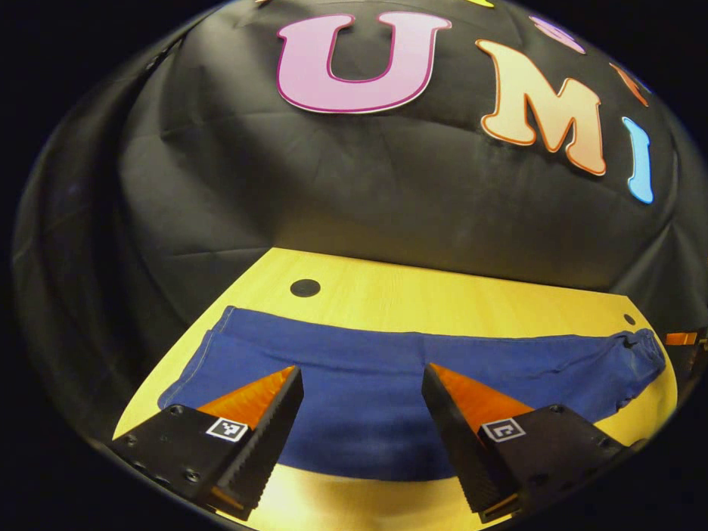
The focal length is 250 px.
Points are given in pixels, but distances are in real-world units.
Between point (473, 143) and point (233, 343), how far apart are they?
1.689 ft

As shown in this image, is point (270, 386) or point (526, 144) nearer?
point (270, 386)

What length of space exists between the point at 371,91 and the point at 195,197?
17.40 inches

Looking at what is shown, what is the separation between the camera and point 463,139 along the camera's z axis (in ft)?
1.08

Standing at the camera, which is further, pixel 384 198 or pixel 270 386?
pixel 384 198

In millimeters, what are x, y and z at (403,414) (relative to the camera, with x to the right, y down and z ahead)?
(52, 185, 214)

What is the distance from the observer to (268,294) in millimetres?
409

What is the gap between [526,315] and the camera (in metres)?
0.37

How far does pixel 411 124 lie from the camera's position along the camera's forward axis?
0.33 metres

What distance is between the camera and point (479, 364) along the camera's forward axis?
10.88 inches

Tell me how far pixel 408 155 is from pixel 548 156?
27.8 centimetres

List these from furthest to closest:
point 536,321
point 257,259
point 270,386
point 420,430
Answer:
point 257,259 > point 536,321 > point 420,430 > point 270,386

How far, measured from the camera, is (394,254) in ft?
1.64

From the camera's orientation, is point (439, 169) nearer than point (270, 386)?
No

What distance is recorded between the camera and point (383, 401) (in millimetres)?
231

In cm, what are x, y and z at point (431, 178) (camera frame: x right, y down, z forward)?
(13.5, -17.5, 38.8)

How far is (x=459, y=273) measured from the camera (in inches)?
19.70

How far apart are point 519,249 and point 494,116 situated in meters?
0.31

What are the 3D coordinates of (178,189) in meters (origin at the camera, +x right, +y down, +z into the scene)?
(-0.413, -0.204, 0.432)

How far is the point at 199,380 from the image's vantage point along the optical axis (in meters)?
0.22

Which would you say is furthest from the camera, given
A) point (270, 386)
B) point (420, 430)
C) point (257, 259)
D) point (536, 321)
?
point (257, 259)

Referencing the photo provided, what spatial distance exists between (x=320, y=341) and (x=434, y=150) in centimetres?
38.8

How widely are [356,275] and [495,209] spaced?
1.020 feet
